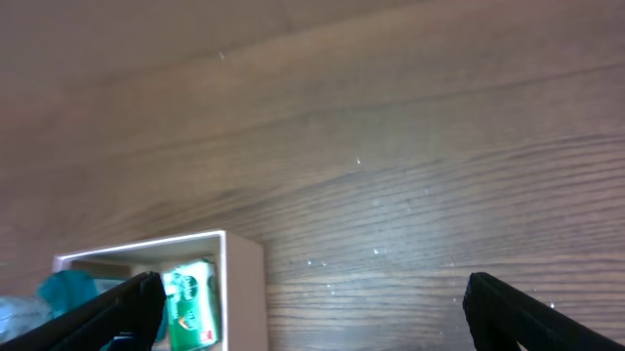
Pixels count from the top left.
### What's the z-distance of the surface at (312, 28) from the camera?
48.5 centimeters.

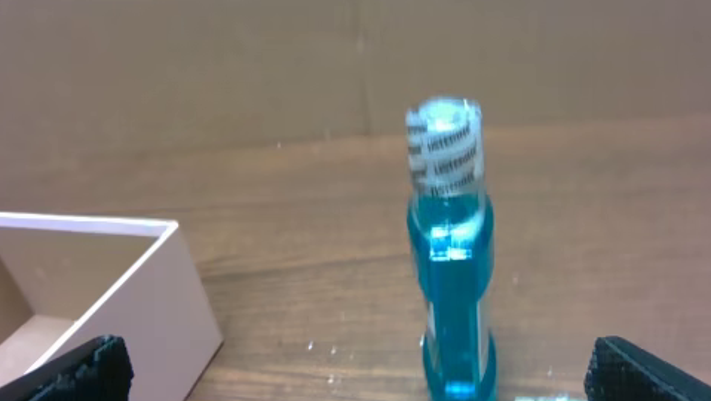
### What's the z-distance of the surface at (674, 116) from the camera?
54.8 centimeters.

